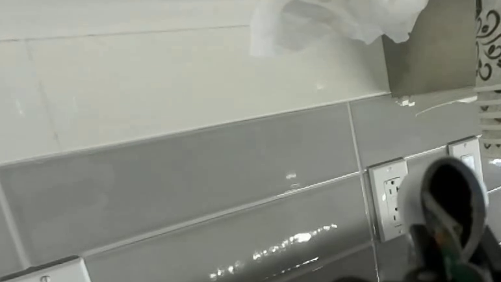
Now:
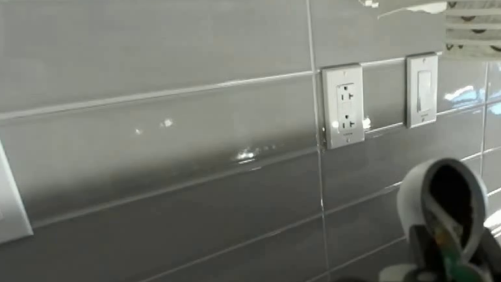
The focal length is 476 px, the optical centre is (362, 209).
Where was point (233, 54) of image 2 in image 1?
[286, 167]
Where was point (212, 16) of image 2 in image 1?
[266, 138]
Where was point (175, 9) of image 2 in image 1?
[233, 137]
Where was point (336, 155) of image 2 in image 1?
[389, 247]
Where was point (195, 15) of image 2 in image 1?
[250, 139]
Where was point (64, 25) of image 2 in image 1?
[140, 166]
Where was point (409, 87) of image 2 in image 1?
hidden
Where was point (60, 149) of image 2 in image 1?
[139, 275]
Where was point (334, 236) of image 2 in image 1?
out of view
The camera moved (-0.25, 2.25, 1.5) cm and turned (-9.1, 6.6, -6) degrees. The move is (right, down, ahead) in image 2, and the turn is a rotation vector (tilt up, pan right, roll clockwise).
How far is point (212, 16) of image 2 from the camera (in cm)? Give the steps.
In image 1: (266, 138)
Lens distortion: small
With the camera's turn undone = (266, 138) rotated by (9.1, -6.6, 6) degrees = (215, 41)
Disparity in y = 41 − 16 = 25 px
Pixels from centre = 41 − 209 = -168 px
Depth = (focal length × move down − pixels from centre × move ahead) / disparity = (476 × 2.25 − (-168) × 1.5) / 25 = (1071 − (-252)) / 25 = 1323 / 25 = 52.9 cm
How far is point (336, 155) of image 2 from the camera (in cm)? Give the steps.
In image 1: (389, 247)
Lens distortion: small
With the camera's turn undone = (389, 247) rotated by (9.1, -6.6, 6) degrees = (334, 171)
Disparity in y = 171 − 155 = 16 px
Pixels from centre = 171 − 209 = -38 px
Depth = (focal length × move down − pixels from centre × move ahead) / disparity = (476 × 2.25 − (-38) × 1.5) / 16 = (1071 − (-57)) / 16 = 1128 / 16 = 70.5 cm
